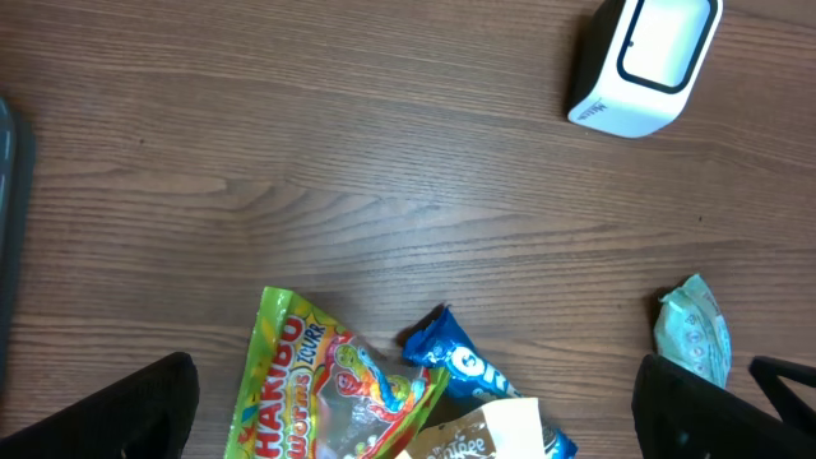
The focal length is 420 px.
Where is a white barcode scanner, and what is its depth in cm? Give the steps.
Pixel: (650, 36)
Edge pixels: (584, 46), (696, 75)
Apparent size = √((696 − 584)² + (75 − 46)²) = 116 px
True size ≈ 10.0 cm
Depth = focal length × true size / apparent size = 420 × 10.0 / 116 = 36.2 cm
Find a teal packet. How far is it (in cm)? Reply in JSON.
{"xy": [692, 337], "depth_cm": 38.5}
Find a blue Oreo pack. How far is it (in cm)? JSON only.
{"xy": [440, 346], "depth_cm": 34.9}
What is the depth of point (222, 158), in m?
0.354
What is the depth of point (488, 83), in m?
0.402
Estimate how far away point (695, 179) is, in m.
0.441
